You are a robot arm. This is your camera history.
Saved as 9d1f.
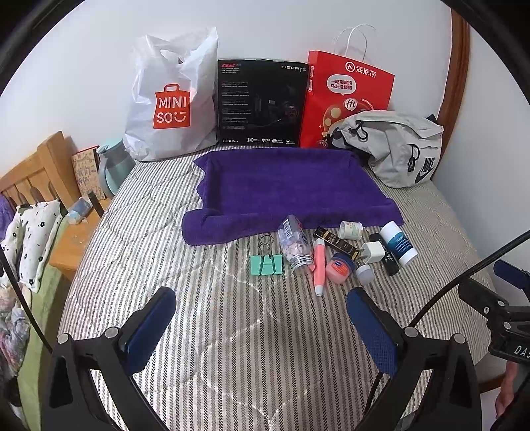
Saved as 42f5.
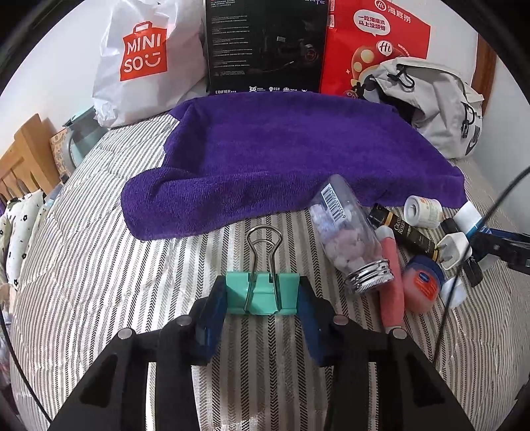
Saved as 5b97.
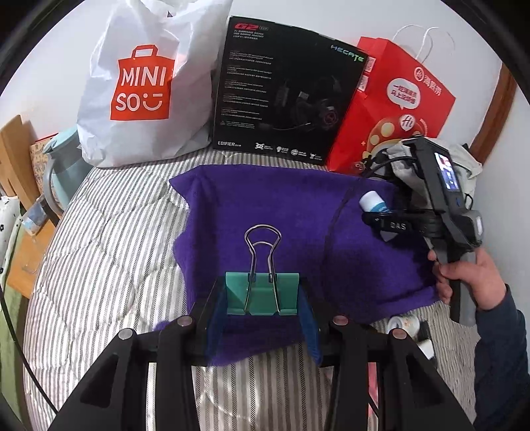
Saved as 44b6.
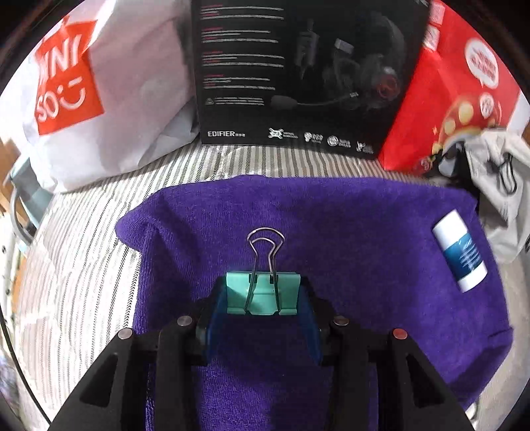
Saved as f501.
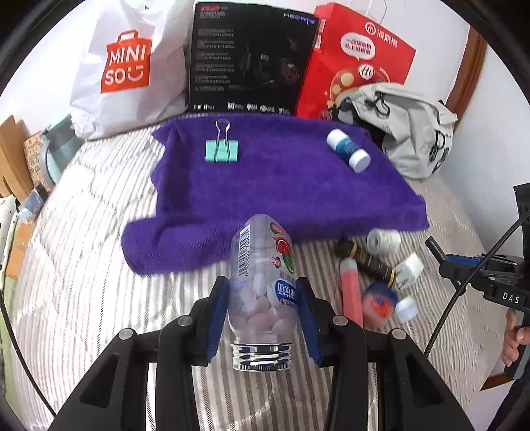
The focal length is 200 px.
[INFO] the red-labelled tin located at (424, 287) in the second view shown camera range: 10 cm
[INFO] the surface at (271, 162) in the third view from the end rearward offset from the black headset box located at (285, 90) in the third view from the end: 9 cm
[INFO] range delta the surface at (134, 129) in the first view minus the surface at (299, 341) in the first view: 18 cm
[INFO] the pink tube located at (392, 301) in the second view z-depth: 10 cm
